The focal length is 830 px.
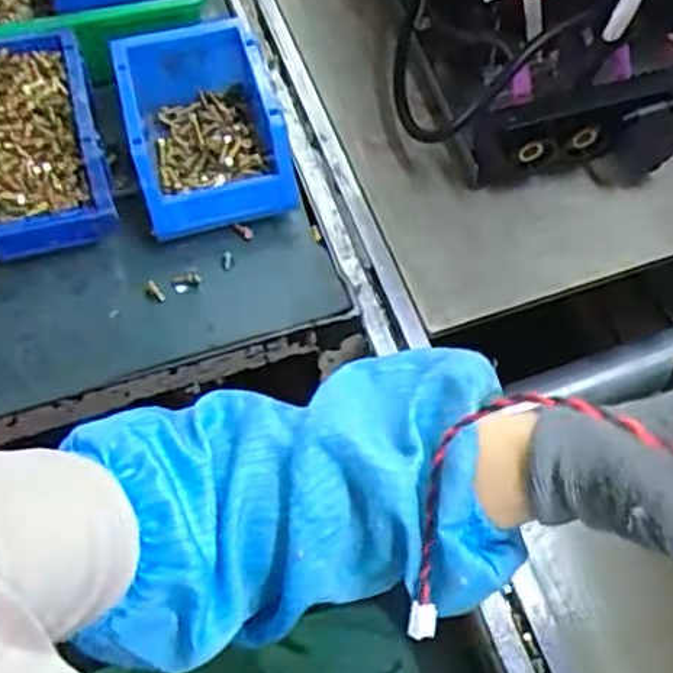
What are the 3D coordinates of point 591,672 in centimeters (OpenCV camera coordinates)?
(15.6, 20.4, 50.5)

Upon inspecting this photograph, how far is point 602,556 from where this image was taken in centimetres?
53.1

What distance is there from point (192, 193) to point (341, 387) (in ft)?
0.856

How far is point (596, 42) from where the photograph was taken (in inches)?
23.65

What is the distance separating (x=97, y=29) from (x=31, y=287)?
211 mm

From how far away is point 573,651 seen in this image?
510 millimetres

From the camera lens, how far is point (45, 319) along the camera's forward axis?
59.4 cm

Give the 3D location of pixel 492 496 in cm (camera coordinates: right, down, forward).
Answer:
(6.9, 7.0, 36.3)

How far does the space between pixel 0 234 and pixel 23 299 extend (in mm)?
47

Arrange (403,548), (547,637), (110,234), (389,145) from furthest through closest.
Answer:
1. (389,145)
2. (110,234)
3. (547,637)
4. (403,548)

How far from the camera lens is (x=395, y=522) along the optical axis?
0.353m

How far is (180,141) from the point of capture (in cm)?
66.0

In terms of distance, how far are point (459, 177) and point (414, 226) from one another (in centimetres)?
5.7

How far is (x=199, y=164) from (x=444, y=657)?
47.9 cm

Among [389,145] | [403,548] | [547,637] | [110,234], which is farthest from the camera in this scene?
[389,145]

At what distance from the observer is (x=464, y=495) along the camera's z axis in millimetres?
340

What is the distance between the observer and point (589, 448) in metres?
0.331

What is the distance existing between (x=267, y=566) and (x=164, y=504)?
61mm

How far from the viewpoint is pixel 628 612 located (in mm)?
516

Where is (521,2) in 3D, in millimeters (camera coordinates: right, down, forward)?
(146, -264, 636)

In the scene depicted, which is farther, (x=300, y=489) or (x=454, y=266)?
(x=454, y=266)

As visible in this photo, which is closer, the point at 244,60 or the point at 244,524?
the point at 244,524

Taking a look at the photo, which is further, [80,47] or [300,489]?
[80,47]
